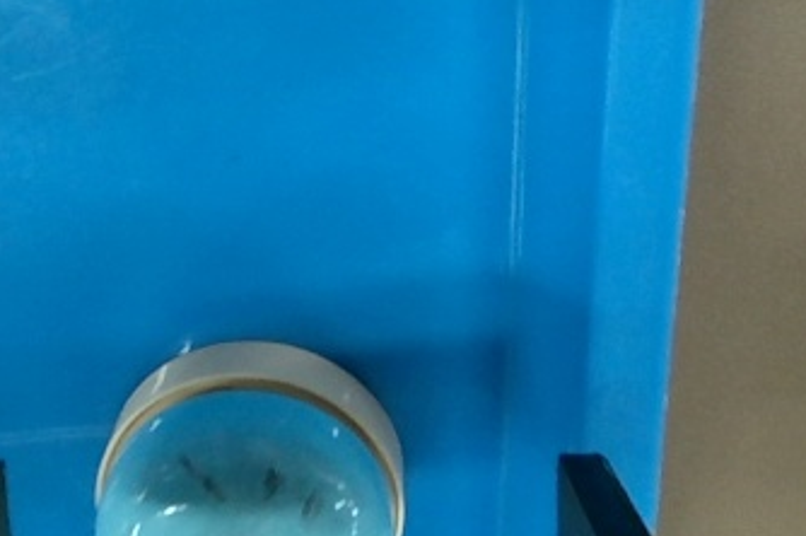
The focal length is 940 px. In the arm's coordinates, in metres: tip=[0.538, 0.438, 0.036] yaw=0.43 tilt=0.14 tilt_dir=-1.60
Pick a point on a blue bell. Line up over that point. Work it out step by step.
Blue bell: pixel (247, 510)
Going straight down, the gripper lands at: (284, 460)
Error right in the picture: about -0.006 m
Error up in the picture: about -0.007 m
Picture right, in the arm's axes = (cos(yaw), sin(yaw)) = (cos(0.43), sin(0.43)) = (0.909, 0.417)
Picture up, in the arm's axes = (-sin(yaw), cos(yaw)) = (-0.417, 0.909)
Move = error right * picture right + error up * picture up = -0.006 * (0.909, 0.417) + (-0.007) * (-0.417, 0.909) = (-0.003, -0.009) m
New position = tip + move = (0.538, 0.438) + (-0.003, -0.009) = (0.535, 0.429) m
Distance to move = sqrt((-0.003)^2 + (-0.009)^2) = 0.009 m
Lined up to begin with (within 0.02 m)? 0.009 < 0.02, so yes
